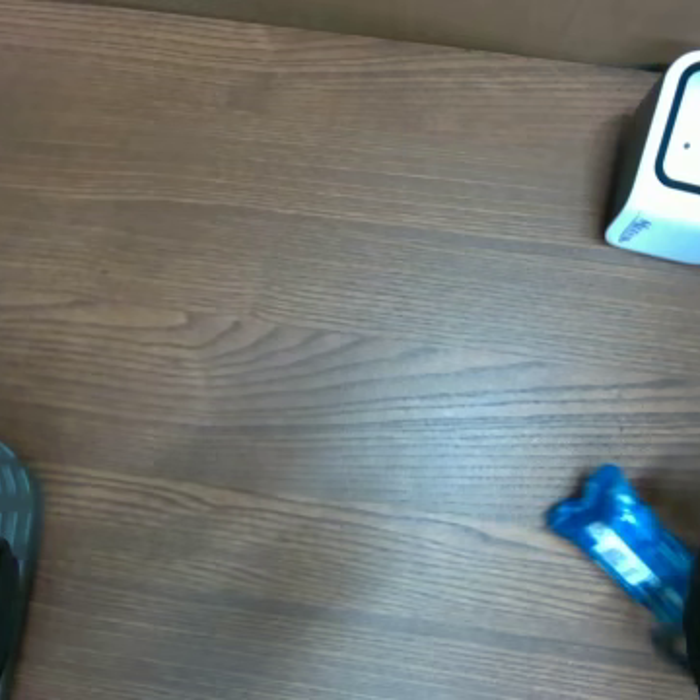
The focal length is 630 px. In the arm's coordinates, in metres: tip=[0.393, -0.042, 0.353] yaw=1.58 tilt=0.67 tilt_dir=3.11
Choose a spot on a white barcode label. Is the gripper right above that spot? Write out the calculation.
White barcode label: at (609, 547)
Going straight down, the gripper lands at: (325, 509)
Offset right in the picture ≈ 0.186 m
Offset up in the picture ≈ -0.023 m
Picture right, in the arm's axes = (cos(yaw), sin(yaw)) = (cos(1.58), sin(1.58)) = (-0.009, 1.000)
Picture up, in the arm's axes = (-sin(yaw), cos(yaw)) = (-1.000, -0.009)
Move = offset right × picture right + offset up × picture up = 0.186 × (-0.009, 1.000) + (-0.023) × (-1.000, -0.009) = (0.021, 0.186) m
New position = tip + move = (0.393, -0.042) + (0.021, 0.186) = (0.414, 0.144) m
Length of the move = √(0.021² + 0.186²) = 0.187 m
Lined up (within 0.02 m)? 0.187 ≥ 0.02, so no
